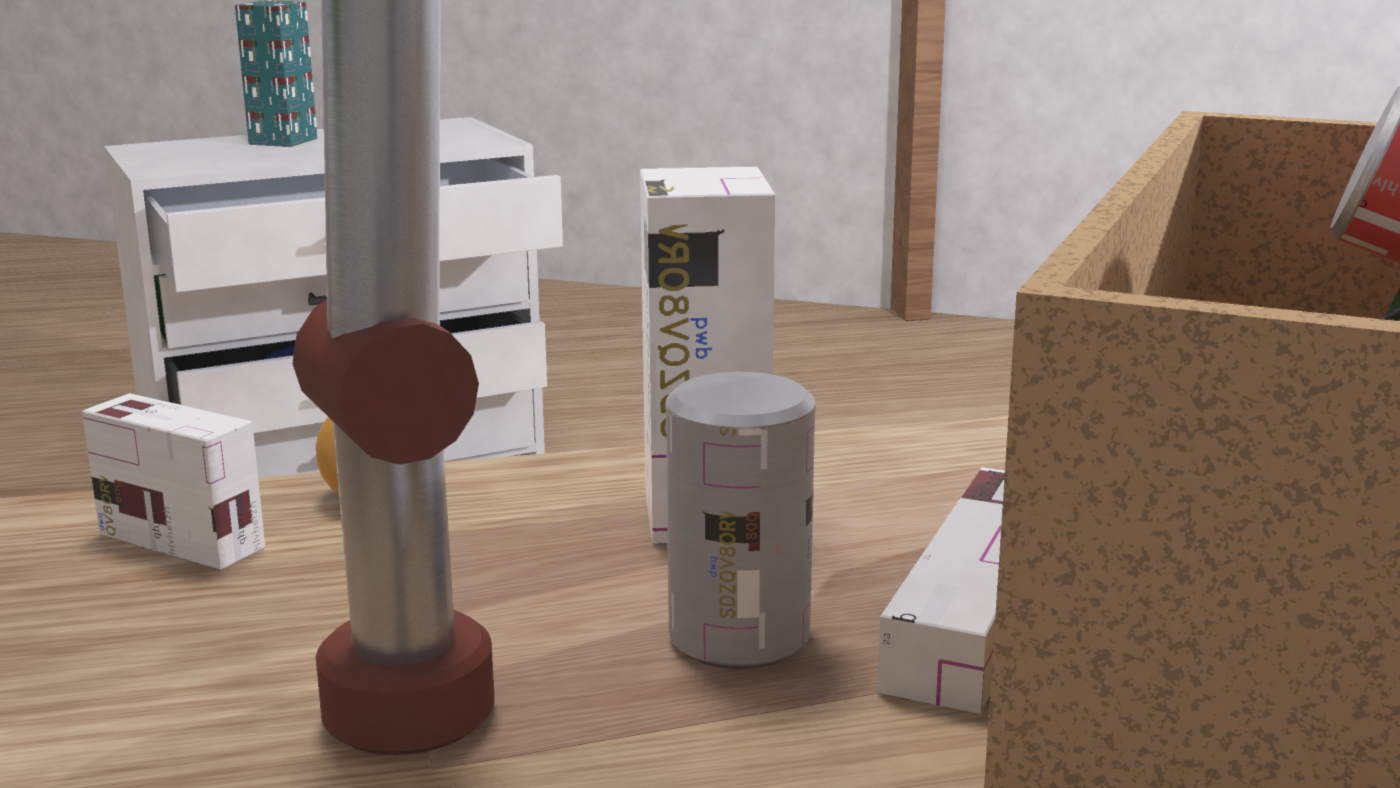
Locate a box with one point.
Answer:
(175, 479)

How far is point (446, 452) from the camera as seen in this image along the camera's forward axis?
2305 mm

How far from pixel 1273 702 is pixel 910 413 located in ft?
7.84

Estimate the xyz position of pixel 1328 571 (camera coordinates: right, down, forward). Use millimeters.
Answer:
(188, 53, 469)

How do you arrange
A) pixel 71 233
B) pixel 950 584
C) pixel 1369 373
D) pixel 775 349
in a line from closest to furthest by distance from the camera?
pixel 1369 373, pixel 950 584, pixel 775 349, pixel 71 233

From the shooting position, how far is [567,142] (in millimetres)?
3645

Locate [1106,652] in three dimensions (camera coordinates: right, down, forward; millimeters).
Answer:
(132, 84, 506)

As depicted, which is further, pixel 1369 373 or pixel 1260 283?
pixel 1260 283

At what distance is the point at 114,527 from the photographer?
836 mm

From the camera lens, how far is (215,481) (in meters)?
0.79

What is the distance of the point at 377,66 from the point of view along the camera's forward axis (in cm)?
56.3

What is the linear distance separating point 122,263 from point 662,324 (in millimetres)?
1681

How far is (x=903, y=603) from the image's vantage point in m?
0.68

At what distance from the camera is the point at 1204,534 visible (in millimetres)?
481

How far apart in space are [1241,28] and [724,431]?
2.77 meters

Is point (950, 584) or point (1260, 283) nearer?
point (950, 584)

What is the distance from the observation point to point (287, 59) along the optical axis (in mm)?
2194

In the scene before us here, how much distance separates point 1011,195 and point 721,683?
2.80 meters
